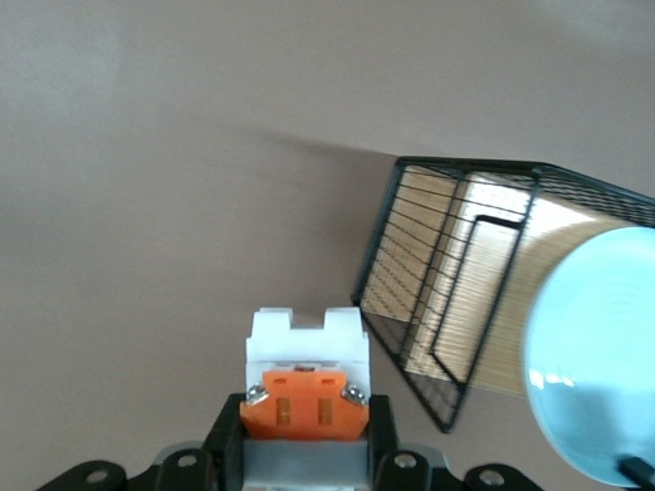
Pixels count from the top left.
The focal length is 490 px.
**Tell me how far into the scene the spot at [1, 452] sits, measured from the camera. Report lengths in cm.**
48.7 centimeters

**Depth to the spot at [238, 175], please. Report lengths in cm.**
46.9 centimeters

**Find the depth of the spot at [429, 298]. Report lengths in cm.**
35.1 centimeters

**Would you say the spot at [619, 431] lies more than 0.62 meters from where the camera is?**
nope

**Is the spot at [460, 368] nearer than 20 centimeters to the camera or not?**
nope

